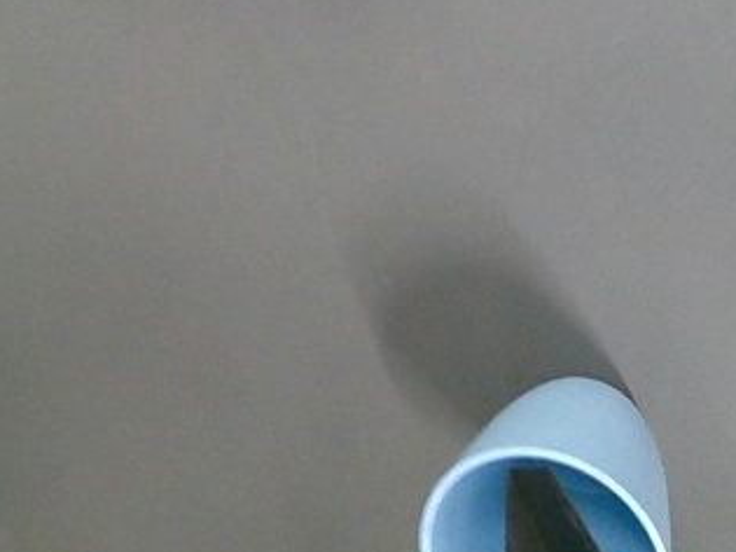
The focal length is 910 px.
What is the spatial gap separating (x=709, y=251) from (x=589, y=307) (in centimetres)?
5.0

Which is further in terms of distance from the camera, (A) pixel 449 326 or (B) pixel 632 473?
(A) pixel 449 326

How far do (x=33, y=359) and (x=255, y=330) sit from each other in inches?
5.37

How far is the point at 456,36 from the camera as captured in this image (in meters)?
0.369

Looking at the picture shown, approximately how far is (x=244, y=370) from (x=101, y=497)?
0.118m

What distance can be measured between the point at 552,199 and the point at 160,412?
0.733 feet

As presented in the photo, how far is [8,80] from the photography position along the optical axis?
0.449 m

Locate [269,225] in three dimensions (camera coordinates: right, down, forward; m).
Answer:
(-0.046, -0.024, 0.416)

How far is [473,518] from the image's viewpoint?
306 mm

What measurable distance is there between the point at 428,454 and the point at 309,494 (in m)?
0.065

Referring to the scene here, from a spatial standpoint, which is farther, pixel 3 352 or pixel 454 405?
pixel 3 352

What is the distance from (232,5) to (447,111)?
0.111 metres

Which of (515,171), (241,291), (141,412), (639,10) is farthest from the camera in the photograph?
(141,412)

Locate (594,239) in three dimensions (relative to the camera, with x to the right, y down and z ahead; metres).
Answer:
(0.090, -0.015, 0.369)

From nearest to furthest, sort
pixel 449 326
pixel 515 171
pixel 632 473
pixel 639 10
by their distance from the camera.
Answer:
1. pixel 632 473
2. pixel 639 10
3. pixel 515 171
4. pixel 449 326

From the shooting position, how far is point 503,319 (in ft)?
1.276

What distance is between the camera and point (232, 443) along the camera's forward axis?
448 mm

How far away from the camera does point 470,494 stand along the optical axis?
12.01 inches

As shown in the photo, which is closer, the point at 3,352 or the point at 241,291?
the point at 241,291

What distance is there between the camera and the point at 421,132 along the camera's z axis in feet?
1.256

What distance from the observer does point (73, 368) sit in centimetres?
47.3

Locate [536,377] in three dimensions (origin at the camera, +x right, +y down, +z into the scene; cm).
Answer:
(6.9, 4.1, 39.0)

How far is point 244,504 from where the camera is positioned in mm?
453
